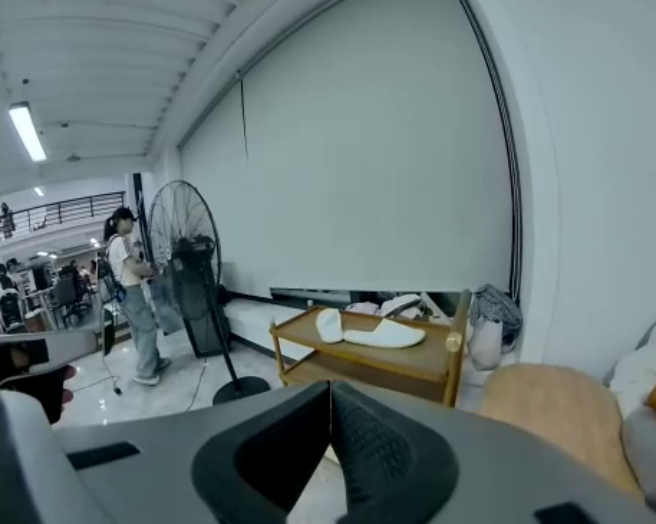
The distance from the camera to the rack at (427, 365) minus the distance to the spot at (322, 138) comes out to -0.75 metres.
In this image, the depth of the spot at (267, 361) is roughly 1.73 metres.
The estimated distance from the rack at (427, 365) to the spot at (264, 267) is 1.58 metres.
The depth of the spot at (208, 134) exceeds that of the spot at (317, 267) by 0.59 metres.
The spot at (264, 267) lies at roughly 1.83 metres from the camera.
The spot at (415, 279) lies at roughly 1.11 metres from the camera.
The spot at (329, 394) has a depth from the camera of 0.09 metres.
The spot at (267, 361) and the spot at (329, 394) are 1.89 metres apart.
